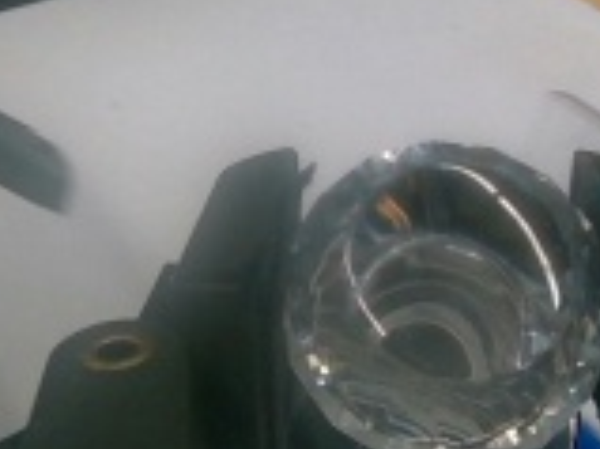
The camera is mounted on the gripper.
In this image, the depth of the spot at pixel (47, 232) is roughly 13.6 in.
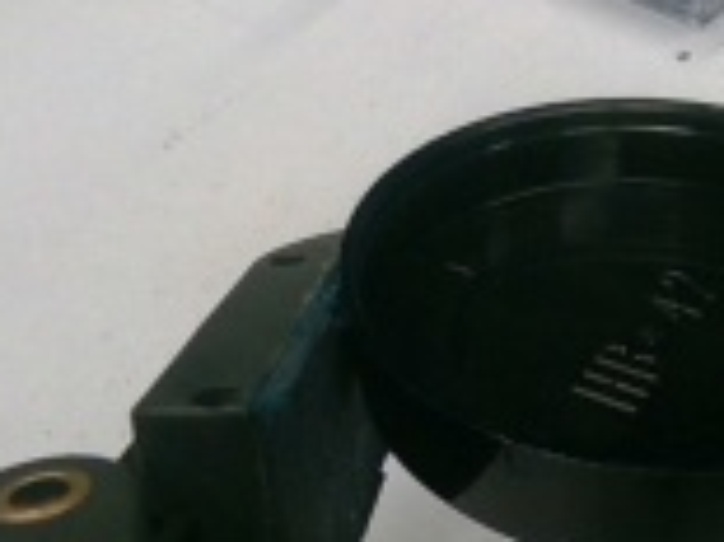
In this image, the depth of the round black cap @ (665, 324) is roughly 3.7 in.
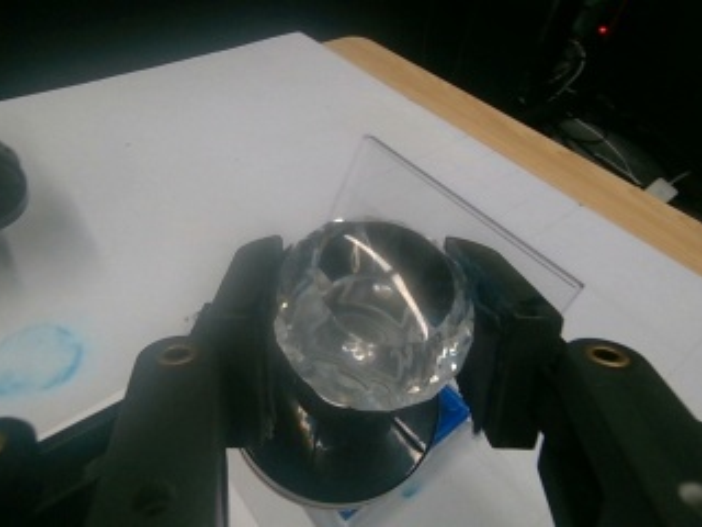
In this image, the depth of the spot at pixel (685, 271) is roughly 13.9 in.
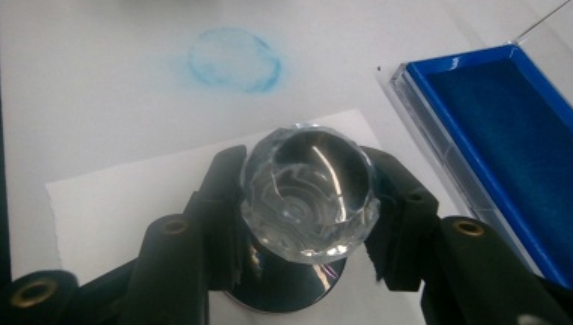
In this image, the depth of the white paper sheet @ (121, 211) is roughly 4.9 in.
